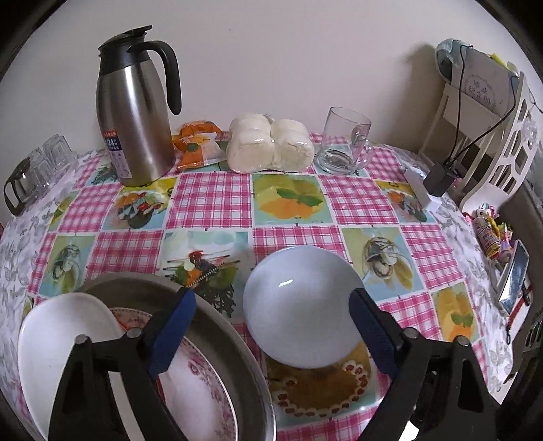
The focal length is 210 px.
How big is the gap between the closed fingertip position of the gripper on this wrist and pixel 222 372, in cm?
7.4

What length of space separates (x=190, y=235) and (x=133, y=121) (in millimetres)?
201

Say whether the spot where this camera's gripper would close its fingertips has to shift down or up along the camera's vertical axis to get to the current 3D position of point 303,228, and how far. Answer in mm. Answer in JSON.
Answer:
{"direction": "up", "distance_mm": 42}

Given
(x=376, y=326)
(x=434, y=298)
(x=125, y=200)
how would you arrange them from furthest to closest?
(x=125, y=200) > (x=434, y=298) > (x=376, y=326)

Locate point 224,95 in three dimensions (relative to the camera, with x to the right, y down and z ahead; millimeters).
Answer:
(-105, -312, 388)

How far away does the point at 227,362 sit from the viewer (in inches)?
5.04

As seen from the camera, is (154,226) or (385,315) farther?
(154,226)

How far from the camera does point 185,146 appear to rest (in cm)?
32.0

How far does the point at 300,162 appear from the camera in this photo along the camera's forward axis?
1.101ft

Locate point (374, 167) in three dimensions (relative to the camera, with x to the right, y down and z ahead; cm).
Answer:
(23.1, -14.7, 40.8)

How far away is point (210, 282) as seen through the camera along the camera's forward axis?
0.22 m

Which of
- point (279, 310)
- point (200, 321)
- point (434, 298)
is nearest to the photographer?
point (200, 321)

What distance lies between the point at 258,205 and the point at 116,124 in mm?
260

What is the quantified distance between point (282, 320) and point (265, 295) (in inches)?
1.27

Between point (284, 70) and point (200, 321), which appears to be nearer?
point (200, 321)

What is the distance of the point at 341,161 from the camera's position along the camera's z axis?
351mm

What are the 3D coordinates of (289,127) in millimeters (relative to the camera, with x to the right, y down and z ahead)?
(32, -180, 323)

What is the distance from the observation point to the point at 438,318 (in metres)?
0.21

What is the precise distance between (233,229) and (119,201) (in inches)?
8.42

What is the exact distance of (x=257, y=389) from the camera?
0.377 feet

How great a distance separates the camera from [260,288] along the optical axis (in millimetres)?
181

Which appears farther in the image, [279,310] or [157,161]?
[157,161]

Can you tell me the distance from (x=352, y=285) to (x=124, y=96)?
0.38 metres

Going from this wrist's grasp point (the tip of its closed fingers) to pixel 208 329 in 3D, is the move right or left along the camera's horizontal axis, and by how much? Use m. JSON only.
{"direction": "left", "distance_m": 0.047}

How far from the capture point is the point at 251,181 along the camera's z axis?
1.074 ft

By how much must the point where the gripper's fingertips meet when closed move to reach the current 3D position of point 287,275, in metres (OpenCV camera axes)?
(0.017, 0.007, 0.071)

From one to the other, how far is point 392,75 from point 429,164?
0.970ft
